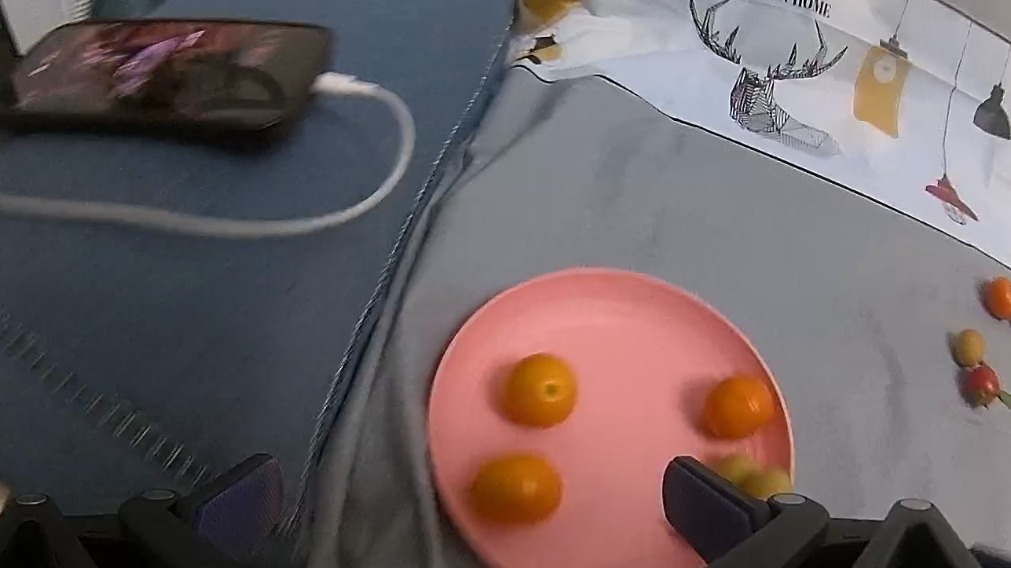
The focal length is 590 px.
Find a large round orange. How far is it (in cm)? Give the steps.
Location: (538, 395)
Edges: (533, 427), (548, 354)
Span in pixels = sqrt((548 - 533)^2 + (427 - 354)^2) = 75 px
Actual span: about 3.8 cm
Depth = focal length * actual span / span in pixels = 590 * 3.8 / 75 = 29.9 cm
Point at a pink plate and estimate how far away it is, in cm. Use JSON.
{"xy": [647, 349], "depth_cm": 33.6}
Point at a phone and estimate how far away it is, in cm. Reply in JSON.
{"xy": [198, 79], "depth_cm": 20.4}
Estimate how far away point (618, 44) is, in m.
0.547
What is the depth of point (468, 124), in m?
0.426
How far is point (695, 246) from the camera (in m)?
0.405
